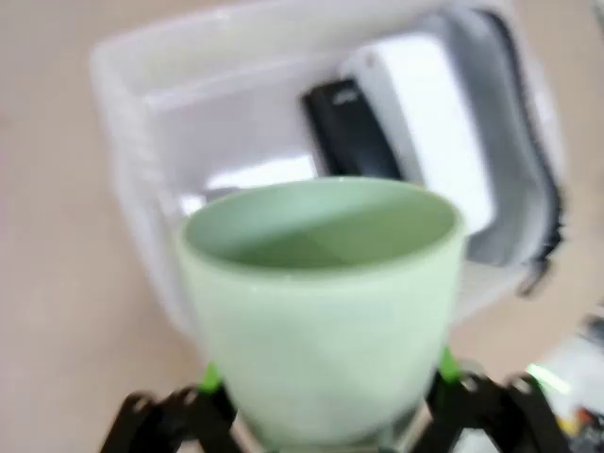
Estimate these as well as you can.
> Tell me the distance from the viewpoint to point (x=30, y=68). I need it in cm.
18 centimeters
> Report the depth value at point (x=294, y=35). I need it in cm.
19 centimeters
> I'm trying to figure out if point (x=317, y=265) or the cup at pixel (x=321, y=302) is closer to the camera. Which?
the cup at pixel (x=321, y=302)
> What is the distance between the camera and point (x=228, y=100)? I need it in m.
0.23 meters
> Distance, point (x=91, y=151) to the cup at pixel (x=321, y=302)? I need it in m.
0.22 meters
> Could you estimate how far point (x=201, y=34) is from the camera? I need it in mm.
155 millimeters
